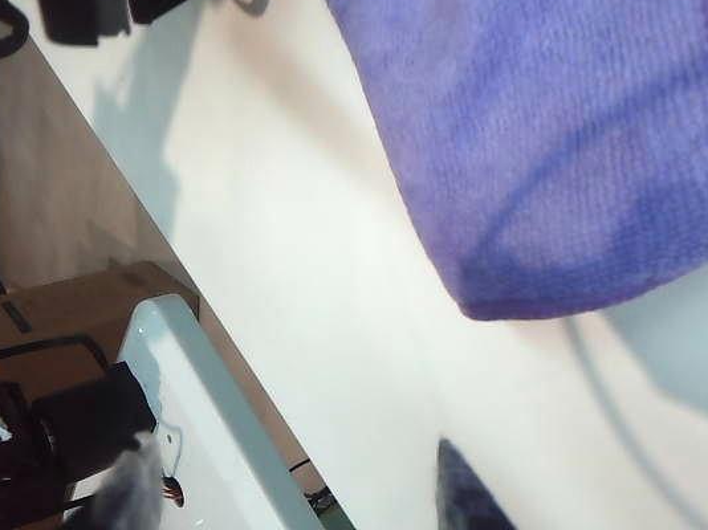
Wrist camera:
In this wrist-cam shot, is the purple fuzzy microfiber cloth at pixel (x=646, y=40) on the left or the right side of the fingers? right
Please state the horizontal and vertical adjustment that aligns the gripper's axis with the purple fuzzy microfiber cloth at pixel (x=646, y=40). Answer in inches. right 3.0 in; up 1.6 in
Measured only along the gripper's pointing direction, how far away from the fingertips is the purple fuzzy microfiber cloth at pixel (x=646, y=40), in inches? approx. 3.4 in
